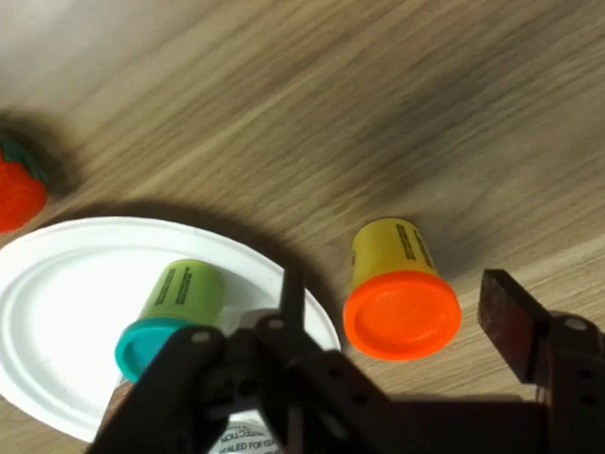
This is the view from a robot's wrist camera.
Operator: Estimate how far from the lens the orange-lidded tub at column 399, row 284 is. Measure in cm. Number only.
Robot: 19.1
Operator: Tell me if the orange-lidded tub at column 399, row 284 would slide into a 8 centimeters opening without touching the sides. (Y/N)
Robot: Y
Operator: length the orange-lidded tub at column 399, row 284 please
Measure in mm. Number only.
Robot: 68
